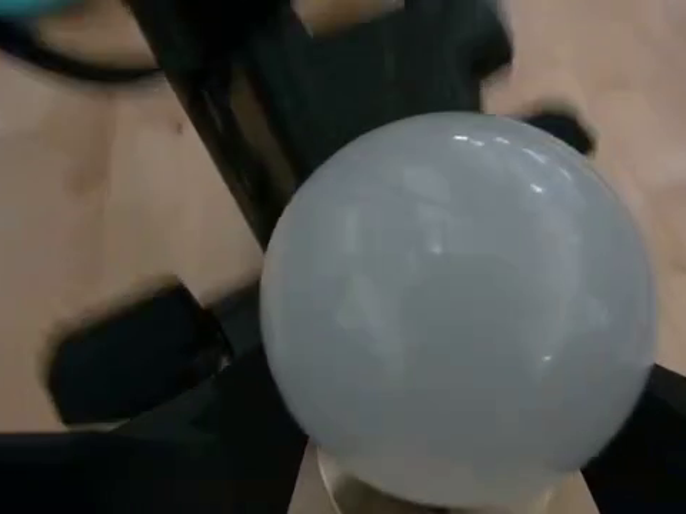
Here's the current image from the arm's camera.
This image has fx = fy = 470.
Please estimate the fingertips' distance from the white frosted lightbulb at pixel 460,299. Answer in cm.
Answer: Distance from the claw tips to the white frosted lightbulb at pixel 460,299 is estimated at 4.7 cm.
